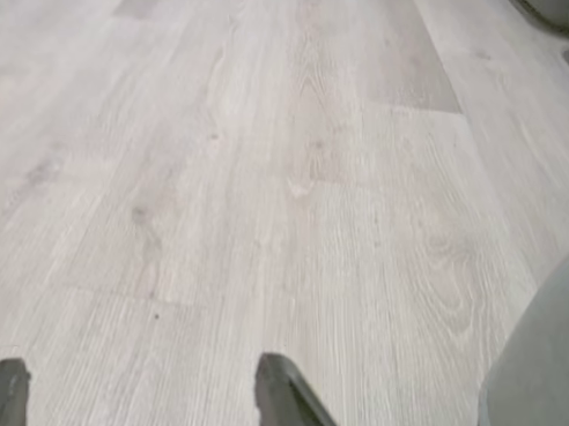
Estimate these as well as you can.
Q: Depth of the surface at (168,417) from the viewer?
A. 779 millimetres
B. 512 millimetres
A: B. 512 millimetres
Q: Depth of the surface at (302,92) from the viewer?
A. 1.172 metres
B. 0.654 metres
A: A. 1.172 metres
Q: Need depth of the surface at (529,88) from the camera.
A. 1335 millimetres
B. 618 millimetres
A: A. 1335 millimetres
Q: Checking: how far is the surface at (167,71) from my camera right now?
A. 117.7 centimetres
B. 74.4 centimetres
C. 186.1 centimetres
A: A. 117.7 centimetres
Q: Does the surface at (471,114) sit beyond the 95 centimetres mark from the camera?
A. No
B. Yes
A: B. Yes
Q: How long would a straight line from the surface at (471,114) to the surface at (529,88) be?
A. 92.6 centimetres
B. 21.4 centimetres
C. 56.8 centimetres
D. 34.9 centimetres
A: B. 21.4 centimetres
